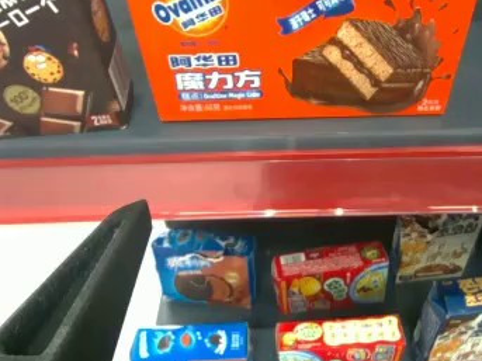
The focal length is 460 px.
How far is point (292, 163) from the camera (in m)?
0.24
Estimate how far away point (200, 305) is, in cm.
57.7
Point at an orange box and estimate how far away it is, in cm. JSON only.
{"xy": [292, 52], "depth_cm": 20.6}
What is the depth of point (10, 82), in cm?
20.9
